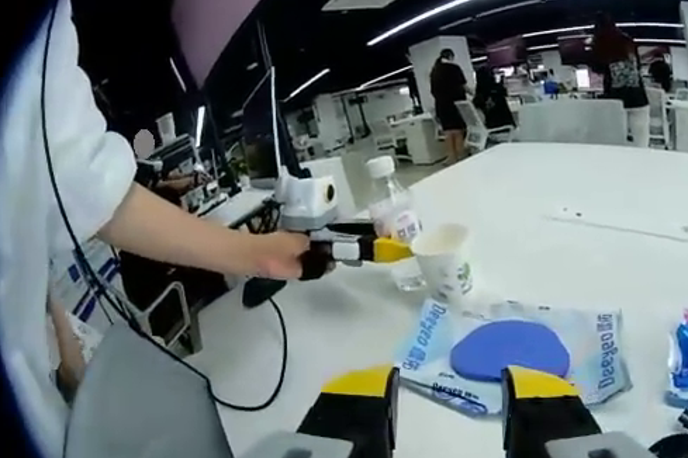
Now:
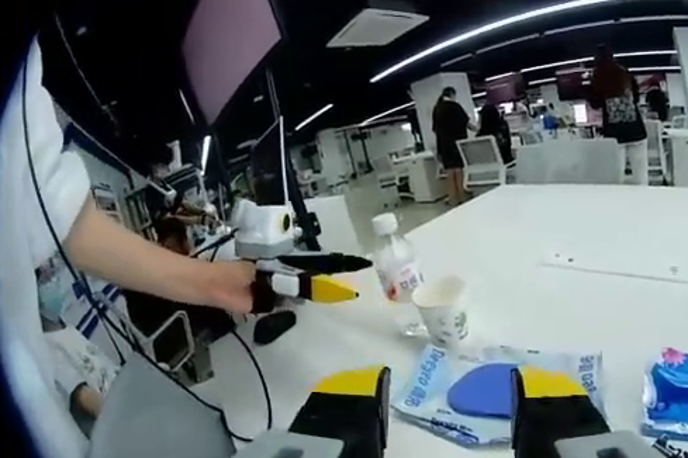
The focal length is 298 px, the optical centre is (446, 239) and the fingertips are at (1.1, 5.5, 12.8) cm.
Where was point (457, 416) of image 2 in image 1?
[462, 381]
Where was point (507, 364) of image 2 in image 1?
[515, 321]
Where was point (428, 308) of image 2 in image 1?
[428, 257]
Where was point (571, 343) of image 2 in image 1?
[586, 299]
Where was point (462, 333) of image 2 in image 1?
[465, 287]
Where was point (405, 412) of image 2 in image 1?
[403, 376]
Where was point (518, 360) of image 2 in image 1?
[527, 317]
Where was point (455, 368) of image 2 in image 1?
[458, 326]
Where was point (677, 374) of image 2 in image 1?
out of view
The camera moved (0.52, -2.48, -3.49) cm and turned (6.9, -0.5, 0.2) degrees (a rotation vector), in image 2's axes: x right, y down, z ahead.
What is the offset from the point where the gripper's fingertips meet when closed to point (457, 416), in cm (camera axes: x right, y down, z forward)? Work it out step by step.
Match in image 1: (462, 381)
Lens distortion: too large to triangulate
Estimated depth: about 26.1 cm
Right of the camera: about 1.1 cm
Down from the camera: about 17.9 cm
Offset = (right, down, depth) - fingertips = (1.1, 17.9, 26.1) - (1.1, 5.5, 12.8) = (0.0, 12.4, 13.3) cm
Is that point where the fingertips would close? no
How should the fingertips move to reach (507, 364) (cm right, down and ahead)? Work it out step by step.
Match in image 1: (515, 321)
Lens distortion: too large to triangulate
Estimated depth: about 31.3 cm
Right of the camera: about 6.9 cm
Down from the camera: about 14.3 cm
Offset = (right, down, depth) - fingertips = (6.9, 14.3, 31.3) - (1.1, 5.5, 12.8) = (5.8, 8.8, 18.5) cm
Is that point where the fingertips would close? no
